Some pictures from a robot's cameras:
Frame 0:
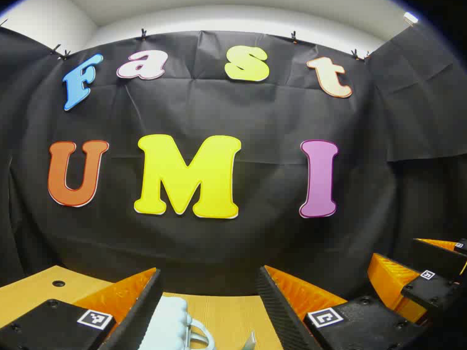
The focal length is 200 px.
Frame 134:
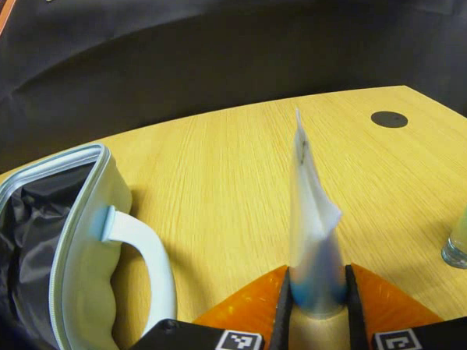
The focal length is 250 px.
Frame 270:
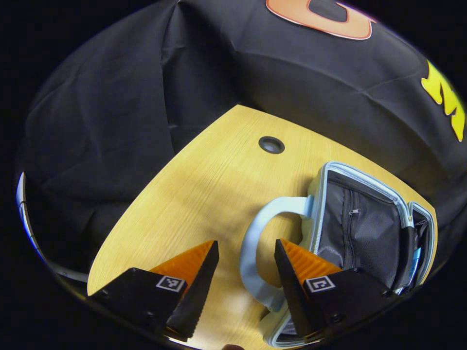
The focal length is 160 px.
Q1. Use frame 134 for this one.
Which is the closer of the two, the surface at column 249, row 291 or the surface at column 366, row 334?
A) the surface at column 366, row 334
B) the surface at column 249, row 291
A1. A

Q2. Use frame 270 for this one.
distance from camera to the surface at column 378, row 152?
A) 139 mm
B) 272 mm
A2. B

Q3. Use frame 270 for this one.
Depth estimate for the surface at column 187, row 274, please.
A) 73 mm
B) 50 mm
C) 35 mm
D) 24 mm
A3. A

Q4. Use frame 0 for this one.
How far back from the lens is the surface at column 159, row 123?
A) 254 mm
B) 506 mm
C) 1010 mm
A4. B

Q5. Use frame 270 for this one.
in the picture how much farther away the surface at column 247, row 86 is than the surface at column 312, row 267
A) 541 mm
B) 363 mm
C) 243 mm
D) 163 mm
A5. C

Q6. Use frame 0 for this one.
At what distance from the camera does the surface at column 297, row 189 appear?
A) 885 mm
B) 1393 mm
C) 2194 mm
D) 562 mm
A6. D

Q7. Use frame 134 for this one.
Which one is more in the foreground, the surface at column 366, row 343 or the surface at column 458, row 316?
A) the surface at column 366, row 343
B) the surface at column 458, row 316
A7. A

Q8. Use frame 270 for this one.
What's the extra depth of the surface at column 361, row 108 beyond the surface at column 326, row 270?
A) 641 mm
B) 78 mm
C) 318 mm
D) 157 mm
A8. D

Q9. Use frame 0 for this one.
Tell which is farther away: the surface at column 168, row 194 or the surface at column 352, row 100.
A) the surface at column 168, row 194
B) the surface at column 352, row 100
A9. B

